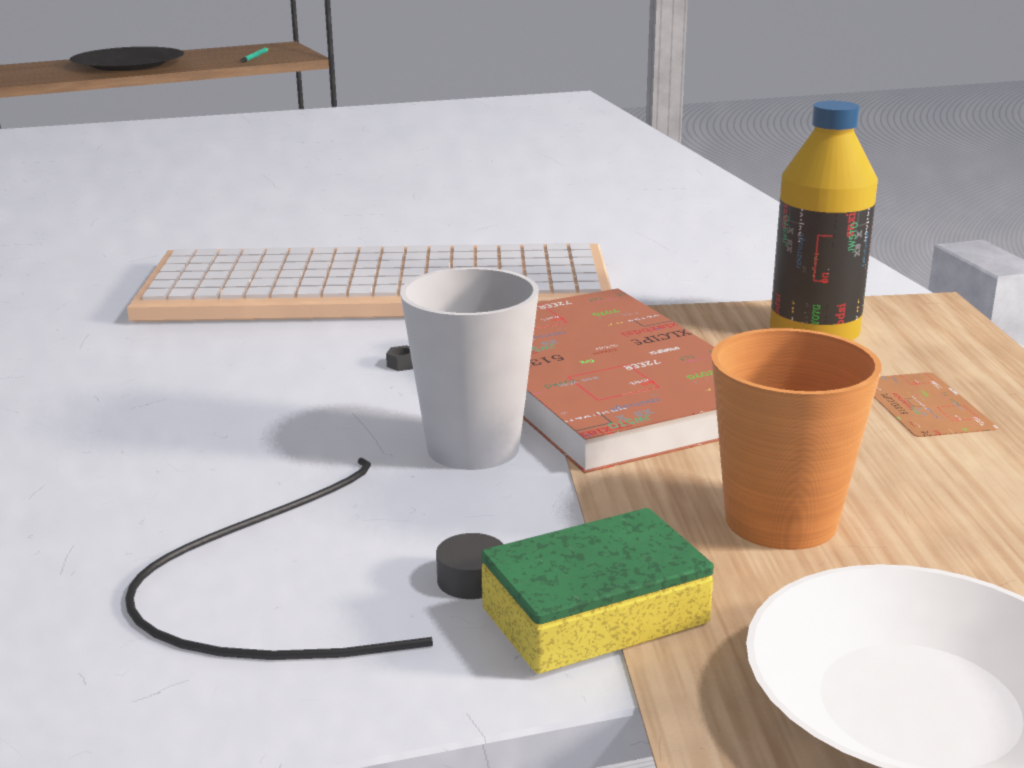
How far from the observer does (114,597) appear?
0.61 m

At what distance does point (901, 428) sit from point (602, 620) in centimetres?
29.9

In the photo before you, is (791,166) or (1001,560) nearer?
(1001,560)

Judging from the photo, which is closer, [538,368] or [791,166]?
[538,368]

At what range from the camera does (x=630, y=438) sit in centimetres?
72.1

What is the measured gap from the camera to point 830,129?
0.84m

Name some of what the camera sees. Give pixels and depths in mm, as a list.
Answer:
- nut (399, 358): 848 mm
- cup (789, 431): 601 mm

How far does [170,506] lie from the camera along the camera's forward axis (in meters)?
0.69

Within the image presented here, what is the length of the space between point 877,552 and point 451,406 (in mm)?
239

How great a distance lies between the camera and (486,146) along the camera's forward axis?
1425 millimetres

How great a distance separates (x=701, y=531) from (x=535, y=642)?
0.490 feet

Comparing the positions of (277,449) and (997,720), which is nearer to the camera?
(997,720)

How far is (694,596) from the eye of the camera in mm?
568

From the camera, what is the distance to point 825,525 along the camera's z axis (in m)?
0.64

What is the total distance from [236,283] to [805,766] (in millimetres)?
609

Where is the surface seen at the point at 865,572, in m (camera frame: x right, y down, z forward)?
(0.161, 0.086, 0.575)

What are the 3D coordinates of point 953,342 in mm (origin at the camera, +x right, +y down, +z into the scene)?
(308, -29, 884)

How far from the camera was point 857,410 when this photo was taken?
1.980 feet
